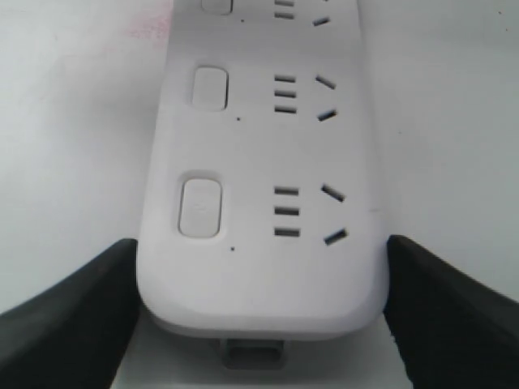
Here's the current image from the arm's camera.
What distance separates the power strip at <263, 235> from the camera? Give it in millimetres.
103
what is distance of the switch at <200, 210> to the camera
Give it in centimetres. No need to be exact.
10
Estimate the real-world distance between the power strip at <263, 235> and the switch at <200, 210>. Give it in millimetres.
18
